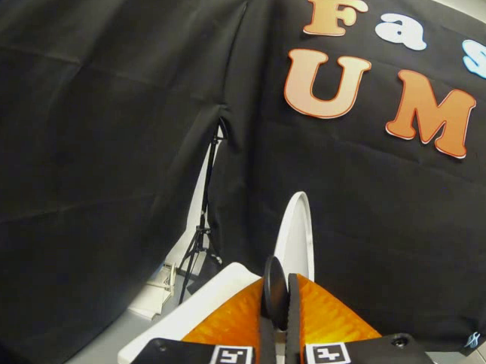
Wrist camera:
Q1. I'm wondering how far the surface at (330, 3) is from the draped black cloth booth wall at (394, 224). (Unit: meters) A rough figure will do. Format: JSON
A1. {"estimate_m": 1.32}

Q2. I'm wondering how far the surface at (234, 91) is from the surface at (226, 139). (Unit: meters) A rough figure will do. Format: JSON
A2. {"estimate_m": 0.28}

Q3. I'm wondering how far the surface at (401, 162) is from the surface at (246, 204). (Unit: meters) A rough figure will do. Format: JSON
A3. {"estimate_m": 0.83}

Q4. I'm wondering how far the surface at (346, 181) is from the surface at (271, 77). (Unit: meters) A rough figure will do. Format: JSON
A4. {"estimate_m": 0.67}

Q5. What depth does the camera see the surface at (346, 181) at, in meters? A rough figure will do. Format: JSON
A5. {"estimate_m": 0.98}

Q6. Where along the depth axis is the surface at (271, 77), counting from the camera, in meters? A rough figure will do. Format: JSON
A6. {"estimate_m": 1.07}

